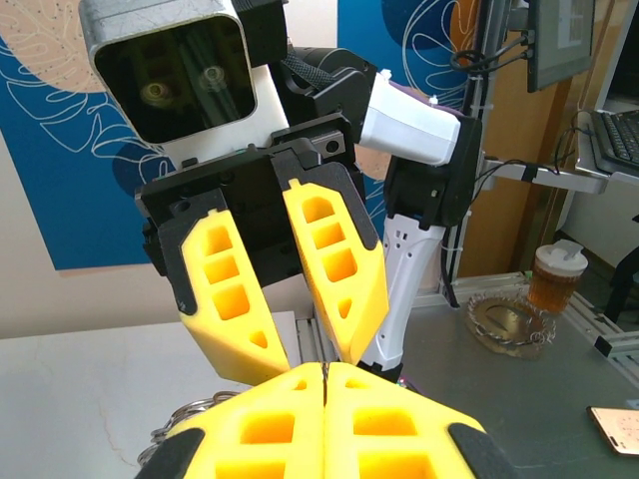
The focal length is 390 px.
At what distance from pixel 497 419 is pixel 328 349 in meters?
0.300

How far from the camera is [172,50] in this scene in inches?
4.39

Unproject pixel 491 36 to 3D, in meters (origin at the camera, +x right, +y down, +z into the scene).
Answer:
(0.277, -0.327, 0.627)

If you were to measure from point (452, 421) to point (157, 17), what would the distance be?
12.0cm

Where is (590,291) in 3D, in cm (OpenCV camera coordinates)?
(152.5, 29.9, 219.2)

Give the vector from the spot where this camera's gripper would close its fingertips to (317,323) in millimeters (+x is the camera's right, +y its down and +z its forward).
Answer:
(-8, 138, 709)

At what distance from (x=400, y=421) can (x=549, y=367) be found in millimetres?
756

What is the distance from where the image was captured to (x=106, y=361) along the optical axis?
2.324 feet

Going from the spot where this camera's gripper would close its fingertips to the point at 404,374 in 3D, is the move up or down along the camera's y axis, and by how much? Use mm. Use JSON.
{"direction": "down", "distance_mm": 201}

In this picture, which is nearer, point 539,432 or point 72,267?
point 539,432

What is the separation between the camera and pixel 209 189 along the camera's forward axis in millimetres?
158

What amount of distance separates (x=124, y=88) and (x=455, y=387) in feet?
2.220

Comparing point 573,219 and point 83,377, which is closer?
point 83,377

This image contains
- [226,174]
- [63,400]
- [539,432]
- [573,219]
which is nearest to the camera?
[226,174]

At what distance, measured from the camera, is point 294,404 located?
7.2 centimetres

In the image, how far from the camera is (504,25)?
24.53 inches

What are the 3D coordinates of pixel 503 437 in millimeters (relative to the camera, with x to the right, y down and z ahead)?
(271, 294, 575)

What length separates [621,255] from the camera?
2.283 metres

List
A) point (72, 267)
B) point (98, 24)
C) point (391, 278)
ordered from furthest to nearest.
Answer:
point (72, 267) → point (391, 278) → point (98, 24)

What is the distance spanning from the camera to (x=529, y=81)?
0.498m

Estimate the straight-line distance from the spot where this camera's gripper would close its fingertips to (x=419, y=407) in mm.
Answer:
29

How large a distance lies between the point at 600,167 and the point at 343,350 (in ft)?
1.816

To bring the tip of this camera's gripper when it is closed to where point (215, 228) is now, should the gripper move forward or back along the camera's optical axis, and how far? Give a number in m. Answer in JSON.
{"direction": "forward", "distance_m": 0.048}

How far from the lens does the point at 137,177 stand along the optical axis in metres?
0.686

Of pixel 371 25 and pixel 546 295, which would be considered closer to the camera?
pixel 371 25

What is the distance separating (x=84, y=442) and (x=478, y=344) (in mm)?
676

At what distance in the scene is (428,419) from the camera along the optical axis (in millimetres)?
66
